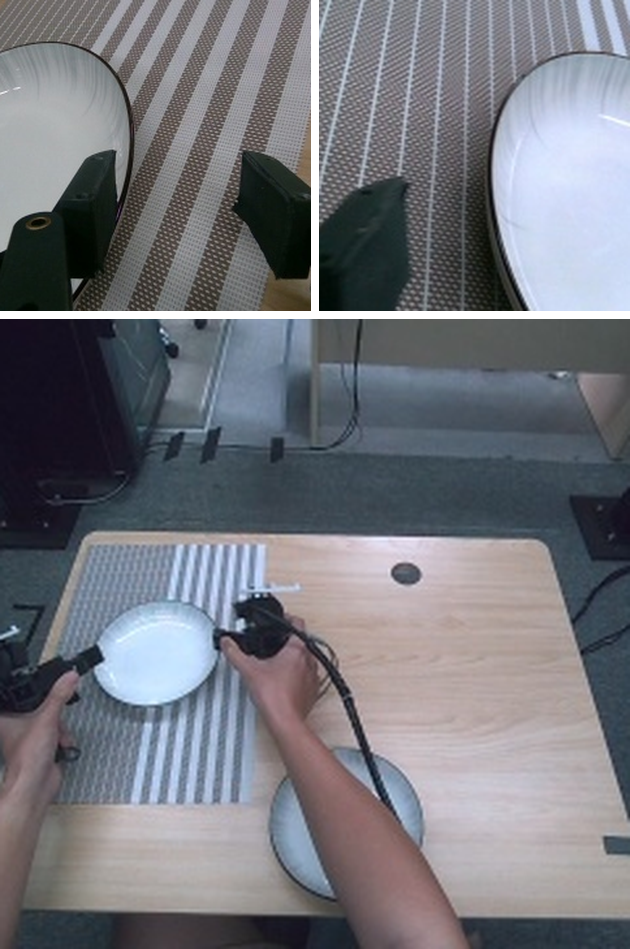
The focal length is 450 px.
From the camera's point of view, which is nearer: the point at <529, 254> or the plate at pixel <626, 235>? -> The point at <529, 254>, I think.
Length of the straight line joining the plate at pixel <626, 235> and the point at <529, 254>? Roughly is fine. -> That's roughly 61mm.
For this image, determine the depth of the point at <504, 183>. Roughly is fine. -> It's about 161mm away.
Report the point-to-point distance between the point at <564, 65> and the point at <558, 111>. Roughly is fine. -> About 20mm, straight-line.
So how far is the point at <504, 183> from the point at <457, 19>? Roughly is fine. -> Around 106mm, point to point.
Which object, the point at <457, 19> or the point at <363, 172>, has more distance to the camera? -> It would be the point at <457, 19>.
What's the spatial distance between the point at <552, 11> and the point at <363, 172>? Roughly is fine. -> Around 170mm, point to point.
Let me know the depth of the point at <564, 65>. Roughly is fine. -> It's about 196mm away.
